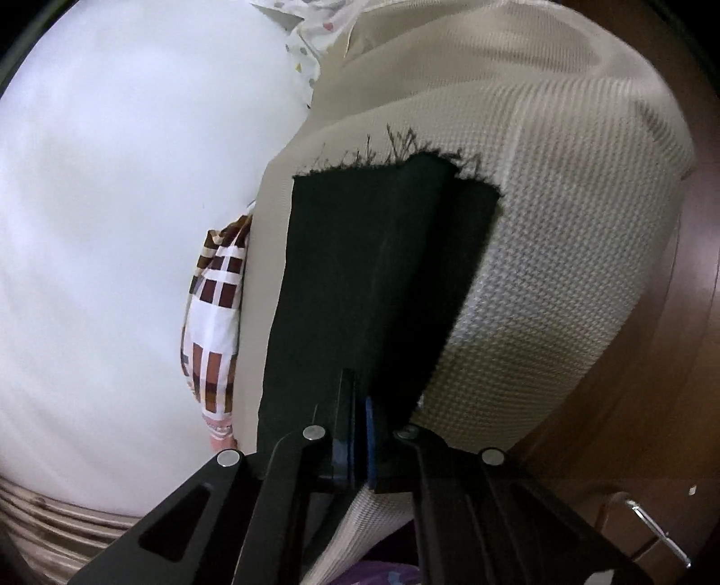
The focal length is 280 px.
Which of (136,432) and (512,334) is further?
(136,432)

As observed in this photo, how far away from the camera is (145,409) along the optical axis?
590 millimetres

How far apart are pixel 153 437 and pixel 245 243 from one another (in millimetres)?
703

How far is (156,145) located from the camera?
0.427m

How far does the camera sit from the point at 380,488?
0.198ft

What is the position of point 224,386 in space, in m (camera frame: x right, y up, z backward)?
(-0.280, -0.184, -0.519)

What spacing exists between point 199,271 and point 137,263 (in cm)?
16.4

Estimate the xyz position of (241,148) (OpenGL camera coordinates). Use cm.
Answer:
(-27.3, 35.4, -54.4)

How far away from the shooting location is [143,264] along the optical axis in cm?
50.3

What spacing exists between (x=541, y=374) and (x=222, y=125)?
27.81 inches

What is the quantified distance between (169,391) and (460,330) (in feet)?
2.676

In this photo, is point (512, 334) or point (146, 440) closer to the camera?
point (512, 334)

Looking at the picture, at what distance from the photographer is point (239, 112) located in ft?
1.639

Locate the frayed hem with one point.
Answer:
[396, 158]

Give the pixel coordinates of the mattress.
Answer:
[563, 225]

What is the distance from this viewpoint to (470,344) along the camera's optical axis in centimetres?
8.9

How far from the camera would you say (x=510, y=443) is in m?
0.097

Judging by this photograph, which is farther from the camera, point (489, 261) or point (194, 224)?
point (194, 224)

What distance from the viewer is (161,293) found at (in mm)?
547
